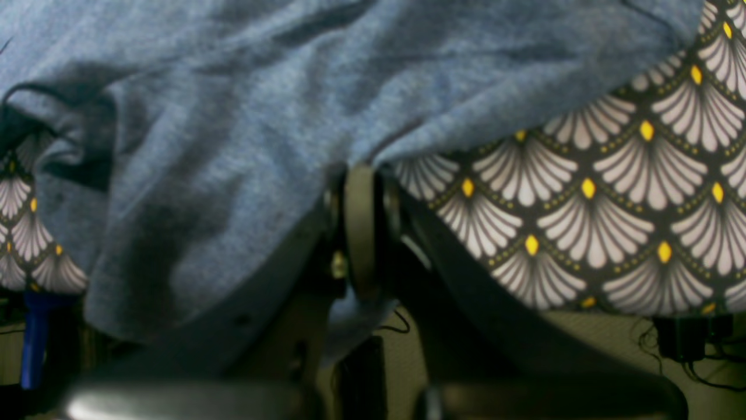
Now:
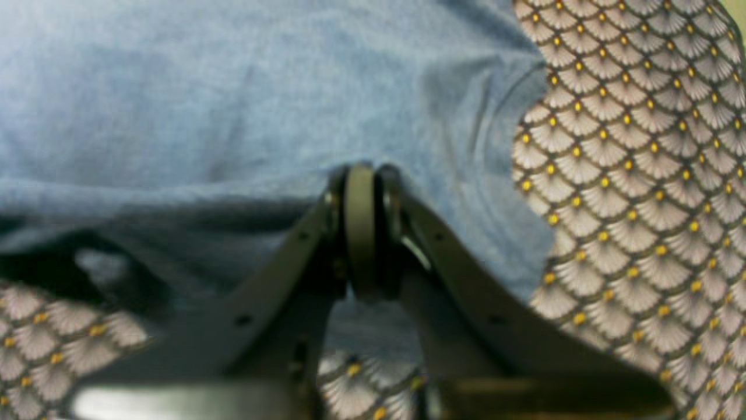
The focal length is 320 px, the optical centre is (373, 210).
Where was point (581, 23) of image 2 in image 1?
out of view
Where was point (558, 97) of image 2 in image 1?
out of view
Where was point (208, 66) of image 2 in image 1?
out of view
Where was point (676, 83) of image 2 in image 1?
out of view
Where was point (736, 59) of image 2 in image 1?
out of view
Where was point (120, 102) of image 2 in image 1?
out of view
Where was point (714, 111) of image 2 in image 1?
out of view
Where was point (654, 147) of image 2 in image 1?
out of view
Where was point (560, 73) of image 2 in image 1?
out of view
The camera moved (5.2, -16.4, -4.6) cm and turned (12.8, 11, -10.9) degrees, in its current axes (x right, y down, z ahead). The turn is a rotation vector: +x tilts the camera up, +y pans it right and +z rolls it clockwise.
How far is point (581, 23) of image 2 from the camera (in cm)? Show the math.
In image 1: out of view, so can't triangulate
Depth ≈ 27.4 cm
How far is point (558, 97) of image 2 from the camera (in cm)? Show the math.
In image 1: out of view, so can't triangulate
Depth ≈ 25.0 cm
